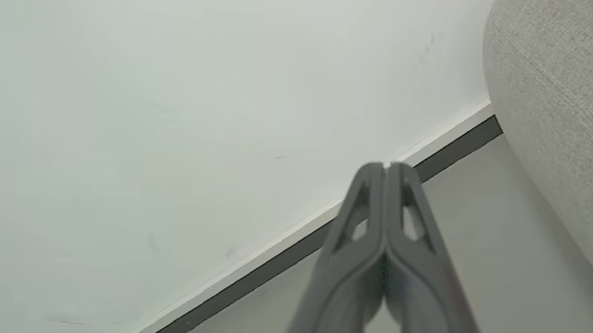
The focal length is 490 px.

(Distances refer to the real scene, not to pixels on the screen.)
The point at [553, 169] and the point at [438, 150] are 470 mm apart.
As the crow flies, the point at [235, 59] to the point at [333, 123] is 173 mm.
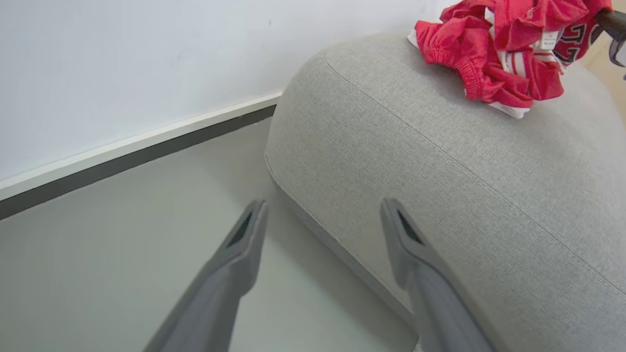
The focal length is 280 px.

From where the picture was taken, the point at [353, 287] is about 525 mm away.
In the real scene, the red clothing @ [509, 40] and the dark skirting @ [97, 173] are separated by 667 mm, point to point.
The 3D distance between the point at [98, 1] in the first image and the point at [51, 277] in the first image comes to 526 mm.
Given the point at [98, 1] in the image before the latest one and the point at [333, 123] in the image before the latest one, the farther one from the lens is the point at [333, 123] in the image before the latest one.
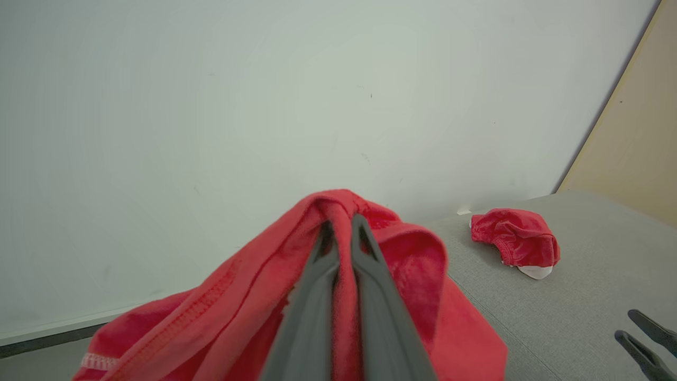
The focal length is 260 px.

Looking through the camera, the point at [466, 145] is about 916 mm away.
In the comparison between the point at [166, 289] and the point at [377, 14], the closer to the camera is the point at [377, 14].
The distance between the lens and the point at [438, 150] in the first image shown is 772 mm.
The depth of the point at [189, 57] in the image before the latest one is 501 mm.
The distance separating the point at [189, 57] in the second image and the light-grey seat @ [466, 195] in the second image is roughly 494 mm.
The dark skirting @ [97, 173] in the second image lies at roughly 506 mm from the camera.
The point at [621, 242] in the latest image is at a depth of 635 mm.
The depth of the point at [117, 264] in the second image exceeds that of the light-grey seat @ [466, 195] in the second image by 125 mm.
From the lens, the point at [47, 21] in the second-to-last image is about 327 mm away.
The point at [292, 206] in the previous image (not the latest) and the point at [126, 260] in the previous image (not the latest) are 284 mm apart.
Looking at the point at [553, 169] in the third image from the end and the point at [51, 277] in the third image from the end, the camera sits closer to the point at [553, 169] in the third image from the end.
